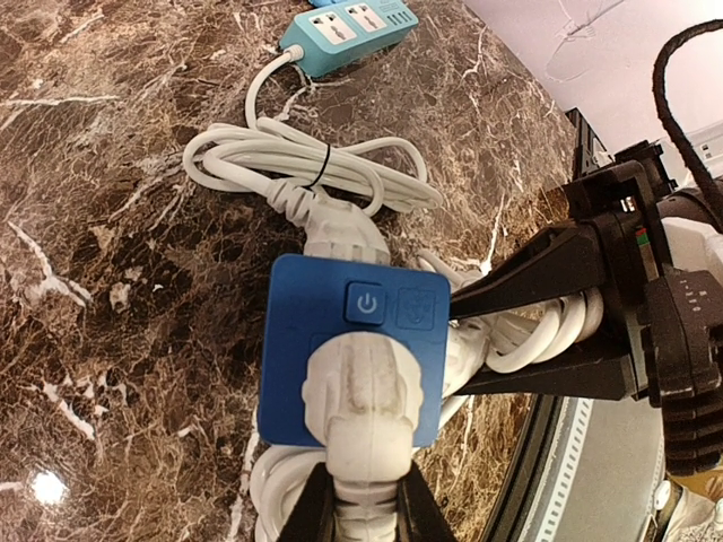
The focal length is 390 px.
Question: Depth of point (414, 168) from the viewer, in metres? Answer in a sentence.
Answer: From where the picture was taken, point (414, 168) is about 0.321 metres away.

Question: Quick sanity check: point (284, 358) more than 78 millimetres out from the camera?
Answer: Yep

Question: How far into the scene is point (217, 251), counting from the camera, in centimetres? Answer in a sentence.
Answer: Measured from the camera, point (217, 251) is 22.1 centimetres away.

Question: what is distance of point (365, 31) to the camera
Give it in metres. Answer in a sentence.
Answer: The depth of point (365, 31) is 0.291 metres.

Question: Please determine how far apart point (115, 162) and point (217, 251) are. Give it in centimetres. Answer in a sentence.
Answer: The straight-line distance between point (115, 162) and point (217, 251) is 8.6 centimetres.

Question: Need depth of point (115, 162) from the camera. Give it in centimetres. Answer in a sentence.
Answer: Seen from the camera, point (115, 162) lies at a depth of 19.9 centimetres.

